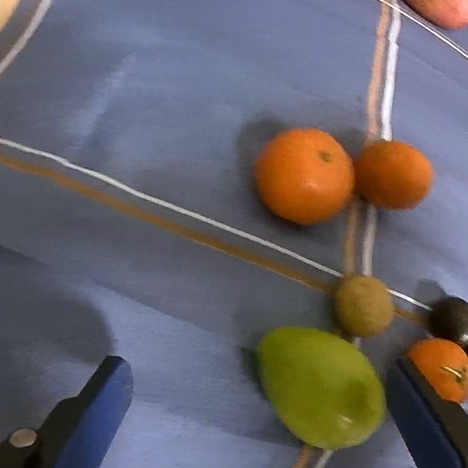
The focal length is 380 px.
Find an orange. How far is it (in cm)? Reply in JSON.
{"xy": [305, 178], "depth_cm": 13.8}
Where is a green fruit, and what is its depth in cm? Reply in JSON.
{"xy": [322, 388], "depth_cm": 11.9}
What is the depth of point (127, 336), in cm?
13.2
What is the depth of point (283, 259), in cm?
15.7
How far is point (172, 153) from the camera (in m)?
0.153
